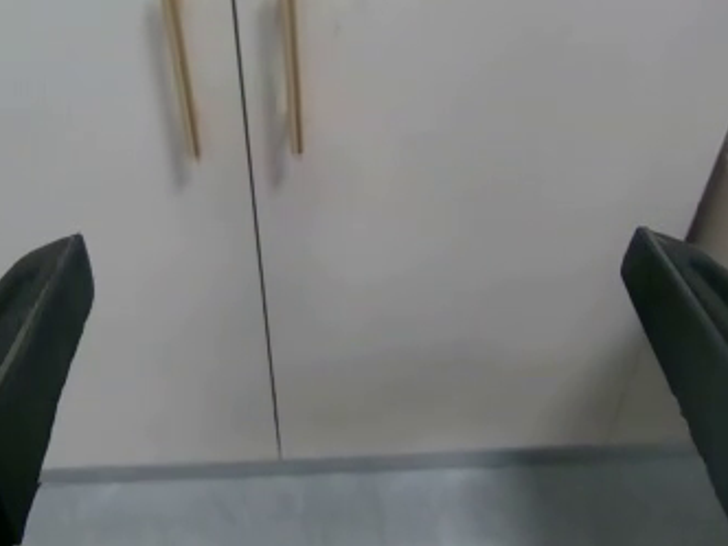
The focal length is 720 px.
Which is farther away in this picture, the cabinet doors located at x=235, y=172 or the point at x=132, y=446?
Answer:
the point at x=132, y=446
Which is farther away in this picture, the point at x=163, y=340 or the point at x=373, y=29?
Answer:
the point at x=163, y=340
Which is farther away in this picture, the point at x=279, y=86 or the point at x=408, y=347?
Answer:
the point at x=408, y=347
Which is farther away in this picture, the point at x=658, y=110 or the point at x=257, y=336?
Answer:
the point at x=257, y=336
